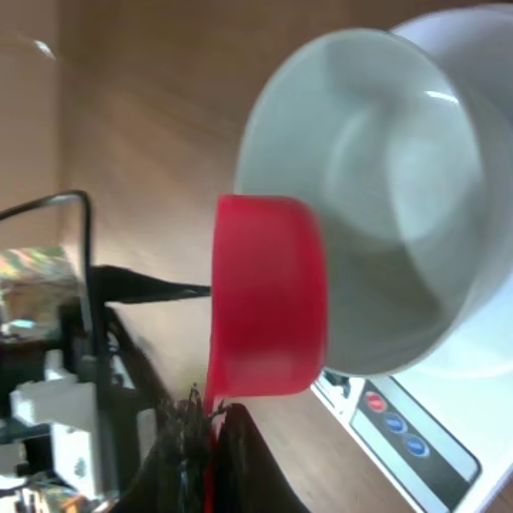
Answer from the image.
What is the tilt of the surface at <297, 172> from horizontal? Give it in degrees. 70 degrees
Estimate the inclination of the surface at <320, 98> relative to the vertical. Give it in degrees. 11 degrees
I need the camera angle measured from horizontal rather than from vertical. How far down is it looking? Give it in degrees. 34 degrees
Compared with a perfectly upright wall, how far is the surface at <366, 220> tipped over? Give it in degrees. 85 degrees
